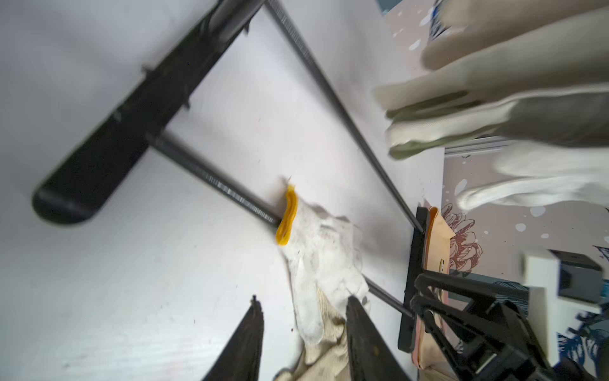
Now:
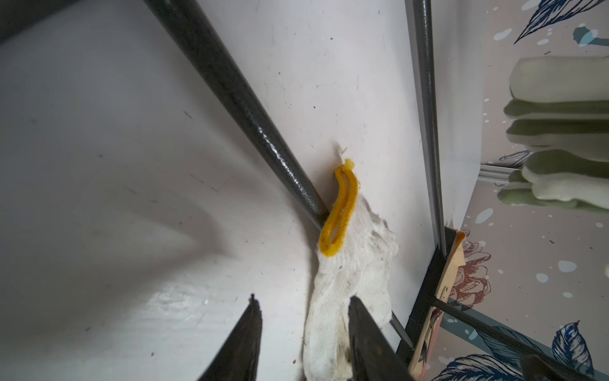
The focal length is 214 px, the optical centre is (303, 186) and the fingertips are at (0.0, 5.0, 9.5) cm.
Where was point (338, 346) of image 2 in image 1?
[323, 313]
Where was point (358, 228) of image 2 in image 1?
[306, 225]
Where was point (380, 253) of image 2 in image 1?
[331, 238]
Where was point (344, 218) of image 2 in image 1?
[289, 220]
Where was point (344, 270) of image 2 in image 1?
[304, 254]
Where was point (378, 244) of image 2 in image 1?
[327, 232]
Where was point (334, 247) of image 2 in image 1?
[284, 239]
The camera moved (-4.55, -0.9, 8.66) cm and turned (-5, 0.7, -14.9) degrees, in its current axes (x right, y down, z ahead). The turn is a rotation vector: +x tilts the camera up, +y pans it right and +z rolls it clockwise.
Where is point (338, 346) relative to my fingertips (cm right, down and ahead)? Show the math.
Same point in image 1: (323, 313)
Lens distortion: small
Without the rotation = (323, 313) rotated by (5, -0.7, 14.9) degrees = (290, 290)
Parallax in y = 290 - 346 = -56 px
Pixels from centre = 290 - 186 = 104 px
Depth = (focal length * move down - pixels from centre * move ahead) / parallax = (214 * (-0.9) - 104 * 8.66) / (-56) = (-192.6 - 900.64) / (-56) = -1093.24 / (-56) = 19.5 cm
Right of the camera ~ 3.2 cm
Down from the camera ~ 13.7 cm
From the fingertips = (right, down, depth) - fingertips = (3.2, 13.7, 19.5) - (0.0, 5.0, 9.5) = (3.2, 8.7, 10.0) cm
Between the fingers? no
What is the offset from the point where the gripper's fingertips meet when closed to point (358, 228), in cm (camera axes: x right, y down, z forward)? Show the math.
Same point in image 1: (306, 225)
Lens distortion: small
Without the rotation = (306, 225) rotated by (5, -0.7, 14.9) degrees = (296, 205)
Parallax in x = 296 - 358 = -62 px
Pixels from centre = 296 - 303 = -7 px
Depth = (focal length * move right - pixels from centre * move ahead) / parallax = (214 * (-4.55) - (-7) * 8.66) / (-62) = (-973.7 - (-60.62)) / (-62) = -913.08 / (-62) = 14.7 cm
Right of the camera ~ 3.8 cm
Down from the camera ~ 2.7 cm
From the fingertips = (right, down, depth) - fingertips = (3.8, 2.7, 14.7) - (0.0, 5.0, 9.5) = (3.8, -2.3, 5.2) cm
Between the fingers? no
